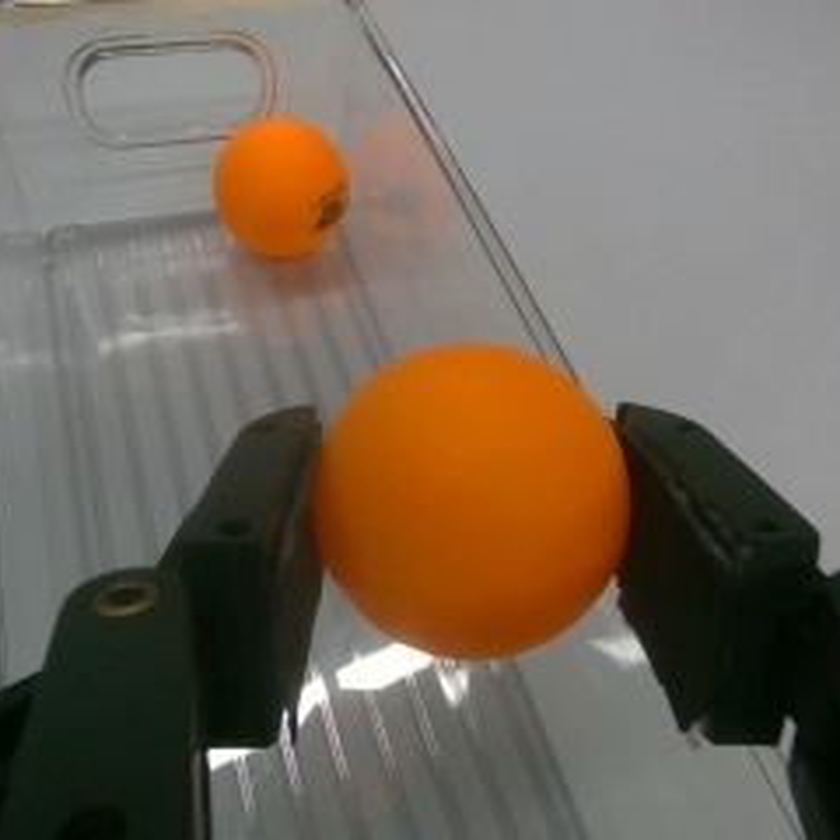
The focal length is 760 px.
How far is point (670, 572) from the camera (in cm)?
8.0
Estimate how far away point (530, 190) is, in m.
0.275
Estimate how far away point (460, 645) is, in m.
0.084
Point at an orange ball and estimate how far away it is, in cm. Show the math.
Location: (470, 477)
Edge pixels: (470, 344), (470, 656)
Apparent span = 656 − 344 = 312 px
Real span ≈ 3.5 cm
Depth = focal length × real span / apparent span = 760 × 3.5 / 312 = 8.5 cm
